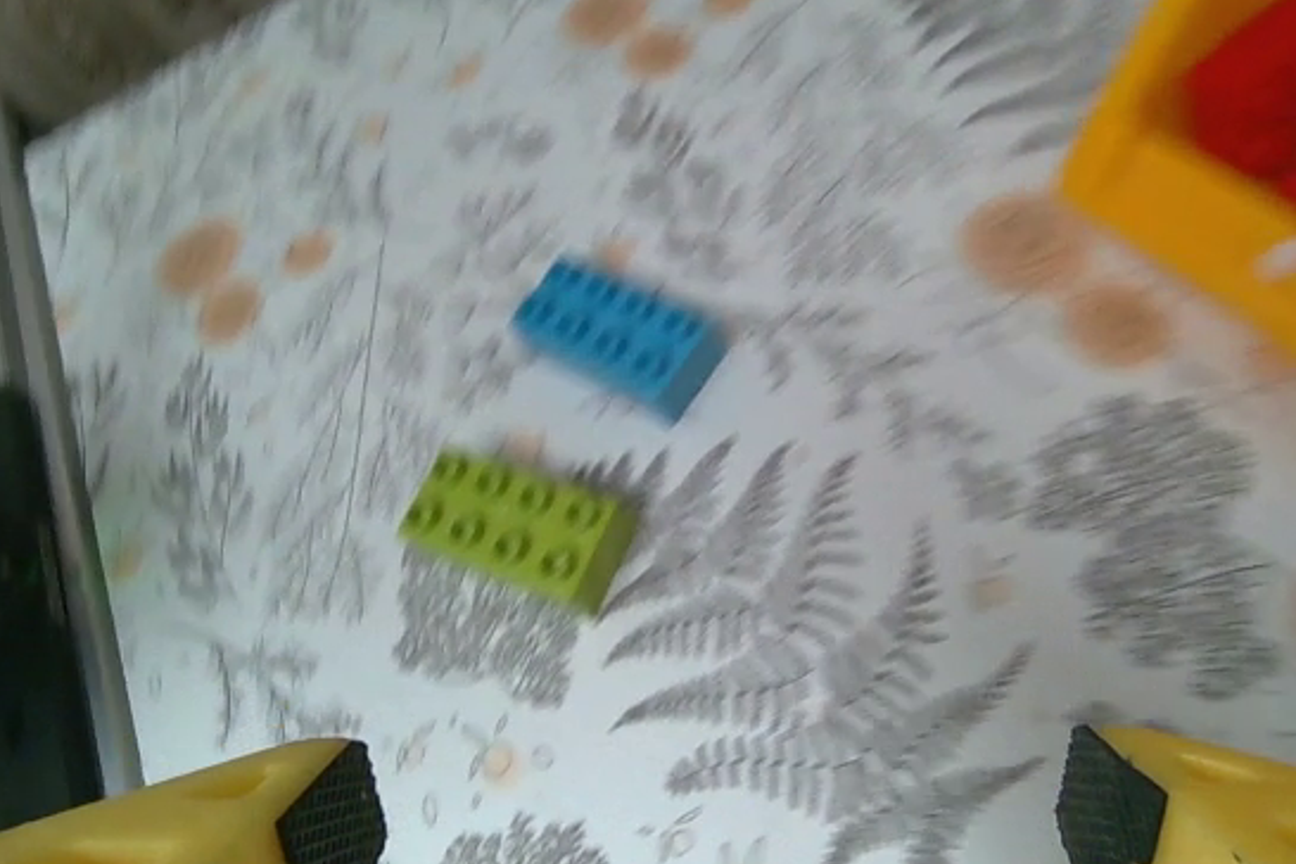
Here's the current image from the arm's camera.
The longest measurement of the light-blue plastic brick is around 65 millimeters.
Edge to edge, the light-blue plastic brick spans 32 millimeters.
